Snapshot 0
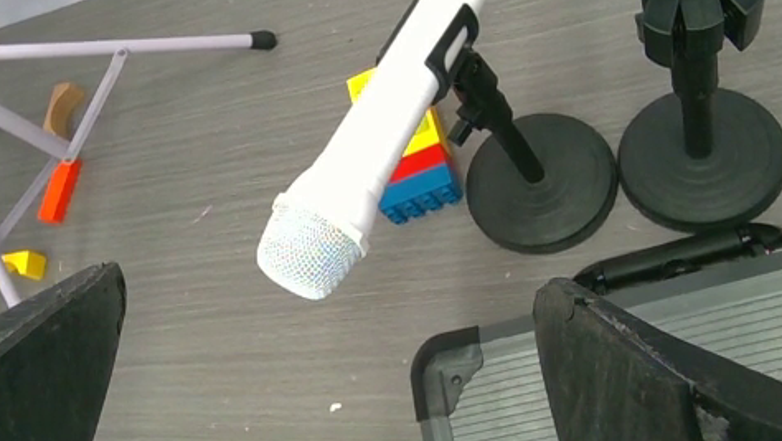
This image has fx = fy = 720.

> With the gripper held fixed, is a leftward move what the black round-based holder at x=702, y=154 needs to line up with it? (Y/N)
Y
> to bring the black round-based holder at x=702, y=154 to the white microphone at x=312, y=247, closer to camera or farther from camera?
Closer
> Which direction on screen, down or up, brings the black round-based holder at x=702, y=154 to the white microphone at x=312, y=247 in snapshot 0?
Down
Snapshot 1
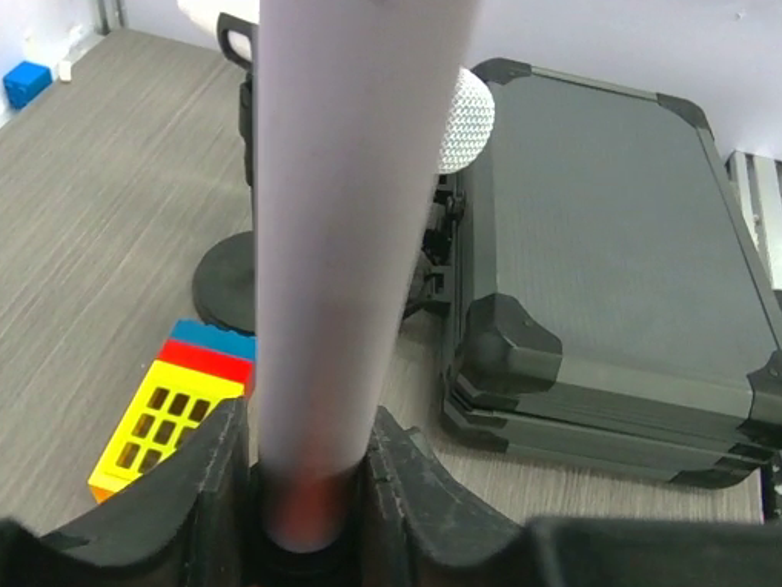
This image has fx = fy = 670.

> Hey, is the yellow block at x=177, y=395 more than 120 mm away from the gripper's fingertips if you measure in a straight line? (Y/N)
Y
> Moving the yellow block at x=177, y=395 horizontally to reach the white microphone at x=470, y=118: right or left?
Right
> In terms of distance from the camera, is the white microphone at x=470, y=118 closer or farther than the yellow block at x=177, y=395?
Closer
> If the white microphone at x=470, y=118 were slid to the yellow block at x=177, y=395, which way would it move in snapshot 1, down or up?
Down
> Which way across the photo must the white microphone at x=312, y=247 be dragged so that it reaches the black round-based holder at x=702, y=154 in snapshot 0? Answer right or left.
Right
